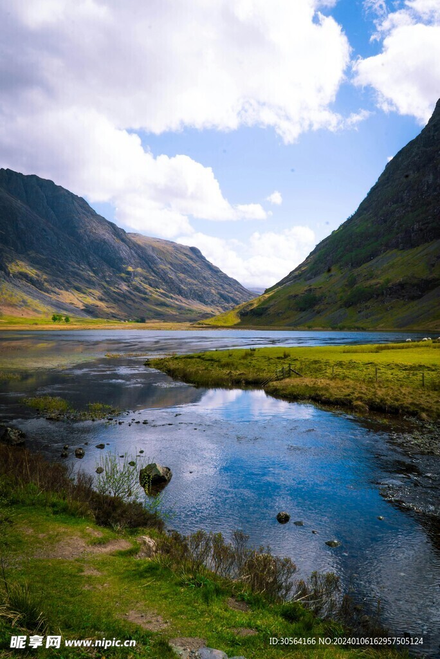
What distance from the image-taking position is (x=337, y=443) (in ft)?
104

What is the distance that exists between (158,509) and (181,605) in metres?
10.3

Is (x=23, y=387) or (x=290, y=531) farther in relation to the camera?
(x=23, y=387)

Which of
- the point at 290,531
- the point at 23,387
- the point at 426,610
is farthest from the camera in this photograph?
the point at 23,387

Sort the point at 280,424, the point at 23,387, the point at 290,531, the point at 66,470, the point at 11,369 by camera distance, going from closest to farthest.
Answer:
the point at 290,531, the point at 66,470, the point at 280,424, the point at 23,387, the point at 11,369

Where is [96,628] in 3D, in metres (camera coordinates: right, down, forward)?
(-3.08, 7.42, 8.94)

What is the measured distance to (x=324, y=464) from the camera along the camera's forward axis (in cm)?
2742

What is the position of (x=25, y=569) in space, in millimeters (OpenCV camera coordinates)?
(-6267, 7738, 11586)

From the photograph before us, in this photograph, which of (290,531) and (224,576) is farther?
(290,531)

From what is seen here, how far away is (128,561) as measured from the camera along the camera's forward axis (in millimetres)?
13328

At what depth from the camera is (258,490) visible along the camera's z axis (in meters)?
23.0

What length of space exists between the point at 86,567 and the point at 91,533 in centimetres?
338

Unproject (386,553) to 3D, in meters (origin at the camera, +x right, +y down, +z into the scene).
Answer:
(7.59, 10.19, 16.36)

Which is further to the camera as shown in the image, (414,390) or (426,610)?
(414,390)

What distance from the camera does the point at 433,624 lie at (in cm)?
1242

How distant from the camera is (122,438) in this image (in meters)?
32.9

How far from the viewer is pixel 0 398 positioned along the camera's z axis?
48531 mm

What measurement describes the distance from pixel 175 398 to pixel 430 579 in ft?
130

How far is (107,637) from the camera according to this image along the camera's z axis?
28.2ft

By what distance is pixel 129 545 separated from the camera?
15.2 metres

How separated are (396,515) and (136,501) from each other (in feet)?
47.5

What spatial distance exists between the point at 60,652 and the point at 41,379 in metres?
62.4

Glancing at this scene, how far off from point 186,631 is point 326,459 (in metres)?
21.5
